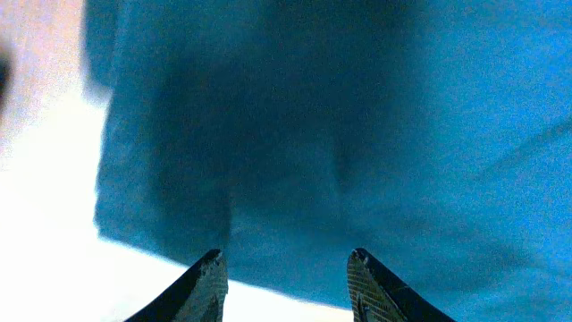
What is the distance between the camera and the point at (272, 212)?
138 millimetres

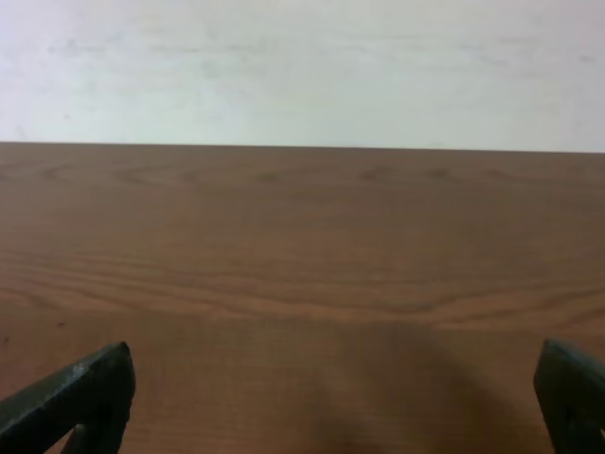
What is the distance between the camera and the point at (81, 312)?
353 millimetres

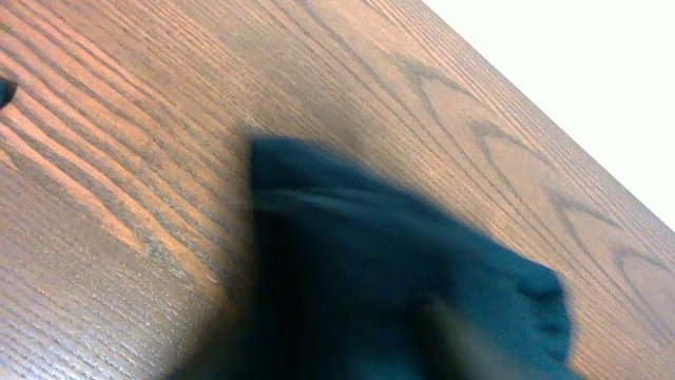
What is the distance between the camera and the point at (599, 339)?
308 millimetres

